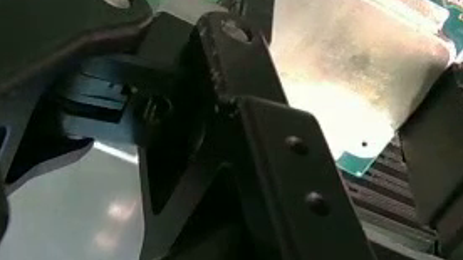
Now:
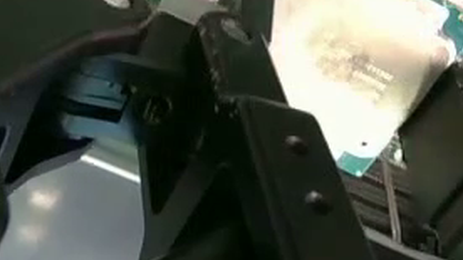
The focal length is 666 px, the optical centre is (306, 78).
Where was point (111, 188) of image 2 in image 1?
hidden
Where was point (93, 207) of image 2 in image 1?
hidden
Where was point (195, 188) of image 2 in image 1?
on the gripper
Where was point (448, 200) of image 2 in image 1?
on the gripper
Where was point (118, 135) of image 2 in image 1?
on the gripper
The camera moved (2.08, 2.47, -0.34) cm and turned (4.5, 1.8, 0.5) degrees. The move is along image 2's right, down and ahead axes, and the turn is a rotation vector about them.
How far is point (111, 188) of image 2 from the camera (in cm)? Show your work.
Same point in image 1: hidden, so can't triangulate
Depth ~ 24.3 cm
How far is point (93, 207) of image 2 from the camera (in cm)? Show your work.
Same point in image 1: hidden, so can't triangulate
Depth ~ 23.2 cm
